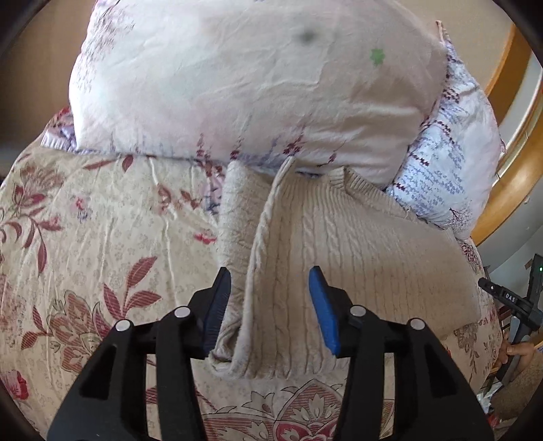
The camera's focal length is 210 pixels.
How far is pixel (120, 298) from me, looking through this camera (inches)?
4.9 in
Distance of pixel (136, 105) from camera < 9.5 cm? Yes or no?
no
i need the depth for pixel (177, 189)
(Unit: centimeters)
20.0 cm
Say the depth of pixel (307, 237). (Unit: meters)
0.200 m
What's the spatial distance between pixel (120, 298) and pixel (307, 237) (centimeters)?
17.6 cm
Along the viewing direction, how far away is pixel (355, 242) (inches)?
8.5 in
